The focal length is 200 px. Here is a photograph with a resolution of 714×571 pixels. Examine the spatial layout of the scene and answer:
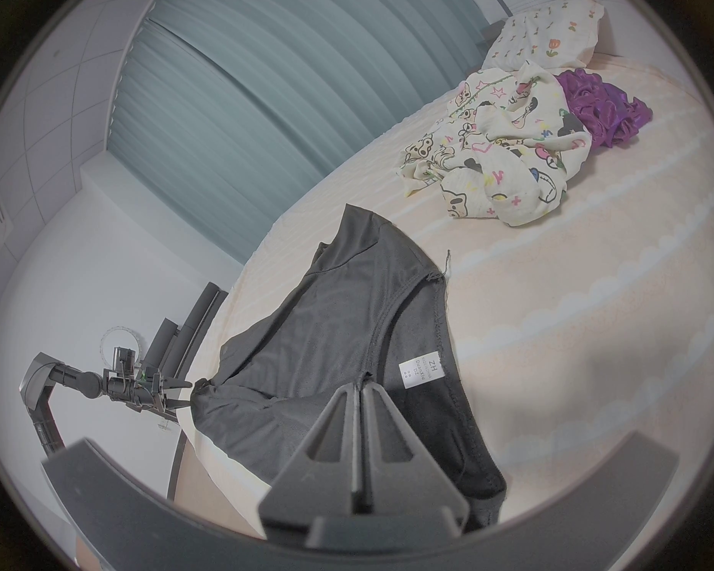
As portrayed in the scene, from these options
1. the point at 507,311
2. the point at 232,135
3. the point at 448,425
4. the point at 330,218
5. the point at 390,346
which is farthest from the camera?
the point at 232,135

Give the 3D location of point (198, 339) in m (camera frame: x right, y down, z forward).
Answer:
(-1.664, 0.574, 1.687)

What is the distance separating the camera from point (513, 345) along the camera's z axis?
0.112m

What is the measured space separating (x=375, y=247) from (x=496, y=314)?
180mm

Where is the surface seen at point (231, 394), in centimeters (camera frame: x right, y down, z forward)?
(-22.1, 19.3, 28.3)

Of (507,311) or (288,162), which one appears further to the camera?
(288,162)

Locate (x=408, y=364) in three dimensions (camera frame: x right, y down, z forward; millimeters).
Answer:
(40, 61, 145)

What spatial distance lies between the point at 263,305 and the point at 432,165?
47.6cm

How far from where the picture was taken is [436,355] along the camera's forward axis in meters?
0.140

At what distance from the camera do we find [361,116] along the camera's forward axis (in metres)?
1.085

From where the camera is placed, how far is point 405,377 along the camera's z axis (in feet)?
0.464

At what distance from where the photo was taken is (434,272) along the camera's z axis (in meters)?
0.178

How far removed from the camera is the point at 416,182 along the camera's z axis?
0.299 m

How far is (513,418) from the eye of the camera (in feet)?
0.285

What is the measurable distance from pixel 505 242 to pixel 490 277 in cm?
4.1

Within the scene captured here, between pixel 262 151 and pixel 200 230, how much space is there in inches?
54.58

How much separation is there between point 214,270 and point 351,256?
2.453 metres

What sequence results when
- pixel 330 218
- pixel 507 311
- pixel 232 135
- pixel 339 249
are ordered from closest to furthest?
pixel 507 311, pixel 339 249, pixel 330 218, pixel 232 135

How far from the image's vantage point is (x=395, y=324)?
181 mm

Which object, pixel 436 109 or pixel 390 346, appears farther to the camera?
pixel 436 109

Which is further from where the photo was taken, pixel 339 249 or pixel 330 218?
pixel 330 218

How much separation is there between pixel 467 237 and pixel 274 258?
679mm

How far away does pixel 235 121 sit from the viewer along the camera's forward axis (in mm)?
1104
